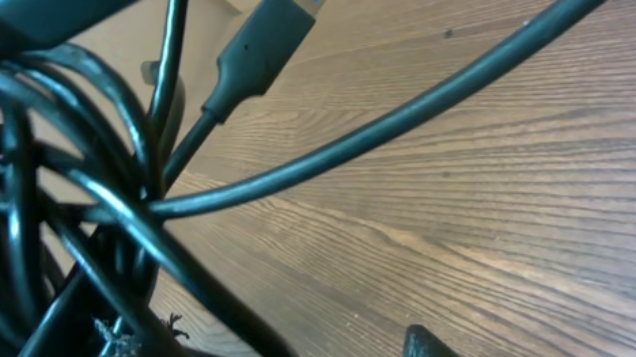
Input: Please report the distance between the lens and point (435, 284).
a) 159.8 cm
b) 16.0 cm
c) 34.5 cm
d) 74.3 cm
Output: c) 34.5 cm
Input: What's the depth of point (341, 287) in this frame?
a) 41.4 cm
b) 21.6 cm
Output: a) 41.4 cm
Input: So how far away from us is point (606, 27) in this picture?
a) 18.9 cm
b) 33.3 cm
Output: b) 33.3 cm
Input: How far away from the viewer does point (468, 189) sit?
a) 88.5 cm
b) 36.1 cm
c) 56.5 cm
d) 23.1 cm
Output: b) 36.1 cm
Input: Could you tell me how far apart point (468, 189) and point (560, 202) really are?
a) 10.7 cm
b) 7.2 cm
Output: b) 7.2 cm
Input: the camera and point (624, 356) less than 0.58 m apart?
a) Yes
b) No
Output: a) Yes
